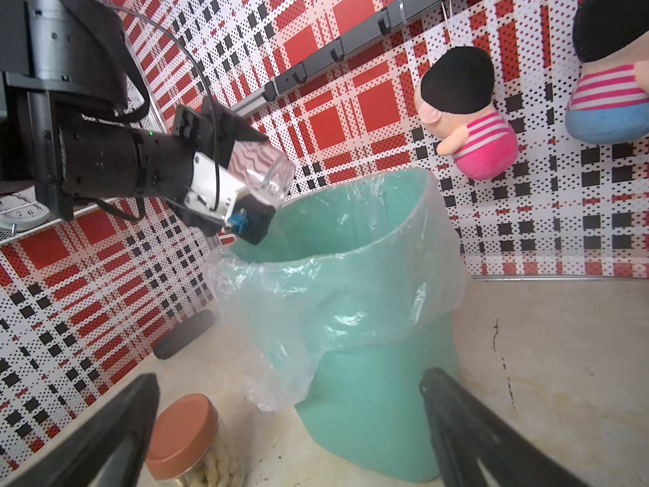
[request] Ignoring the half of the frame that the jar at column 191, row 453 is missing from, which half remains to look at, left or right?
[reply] Left
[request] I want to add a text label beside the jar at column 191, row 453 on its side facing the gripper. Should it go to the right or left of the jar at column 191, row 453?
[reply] Right
